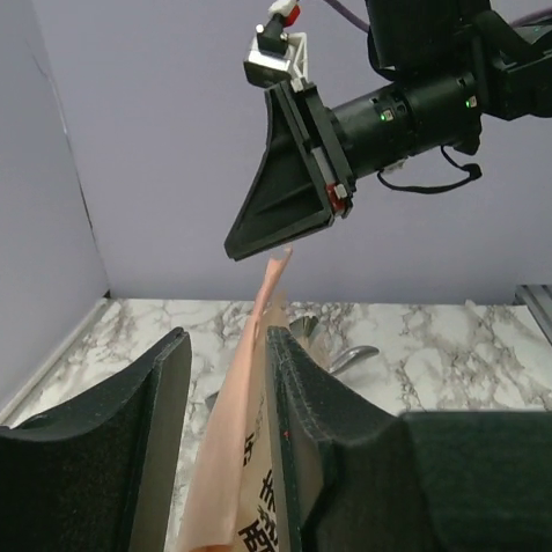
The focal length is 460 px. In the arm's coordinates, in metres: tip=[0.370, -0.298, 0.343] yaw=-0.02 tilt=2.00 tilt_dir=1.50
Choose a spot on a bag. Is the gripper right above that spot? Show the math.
Bag: at (229, 505)
Spot straight below the gripper: (242, 440)
Error right in the picture ≈ -0.005 m
Error up in the picture ≈ -0.019 m
Picture right, in the arm's axes = (cos(yaw), sin(yaw)) = (cos(-0.02), sin(-0.02)) = (1.000, -0.020)
Picture up, in the arm's axes = (-sin(yaw), cos(yaw)) = (0.020, 1.000)
Move = error right · picture right + error up · picture up = -0.005 · (1.000, -0.020) + (-0.019) · (0.020, 1.000) = (-0.005, -0.019) m
Goal = tip + move = (0.370, -0.298) + (-0.005, -0.019) = (0.365, -0.317) m
Length of the move = √((-0.005)² + (-0.019)²) = 0.01965 m
Lined up (within 0.02 m)? 0.01965 < 0.02, so yes
